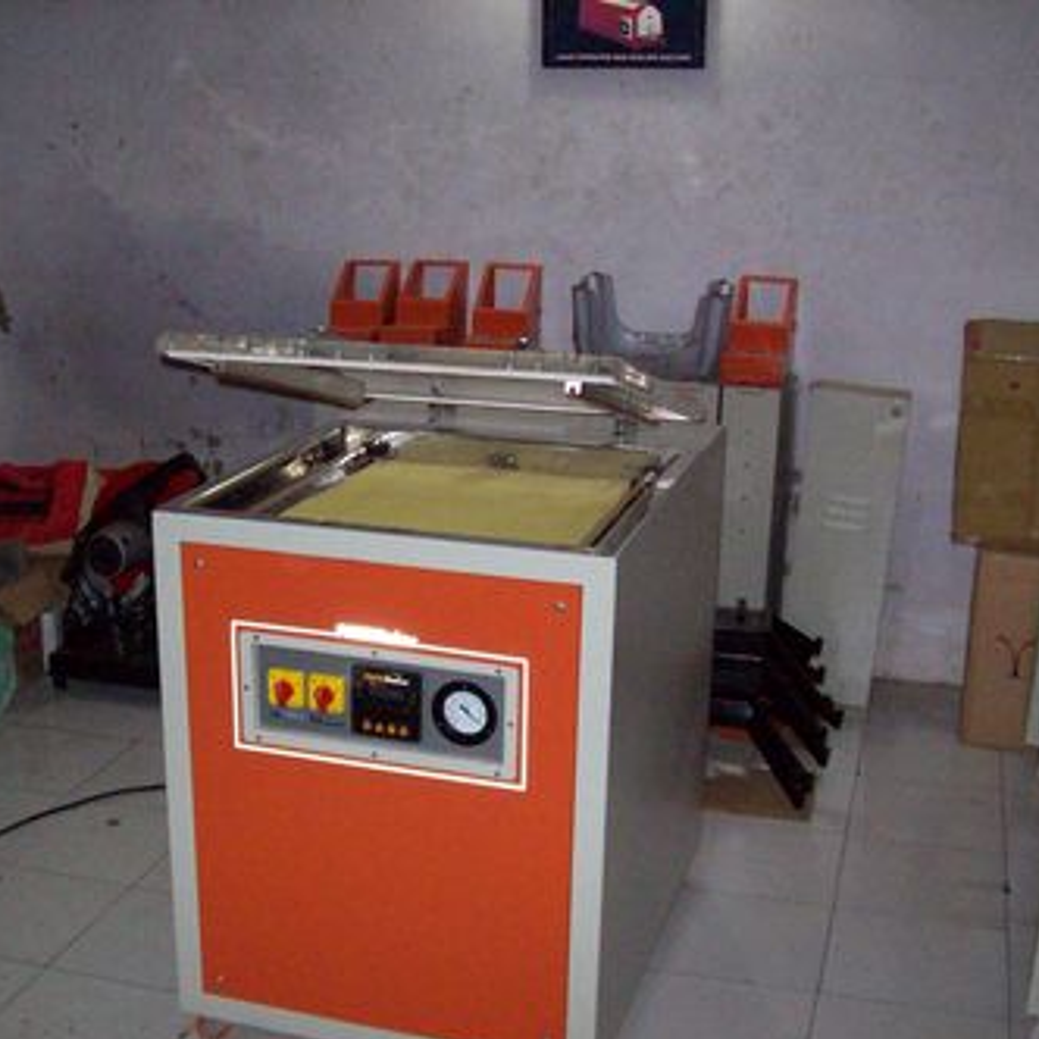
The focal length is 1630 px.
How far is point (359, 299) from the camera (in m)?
3.554
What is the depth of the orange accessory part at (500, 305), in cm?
352.7
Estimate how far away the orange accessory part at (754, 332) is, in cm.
337.5
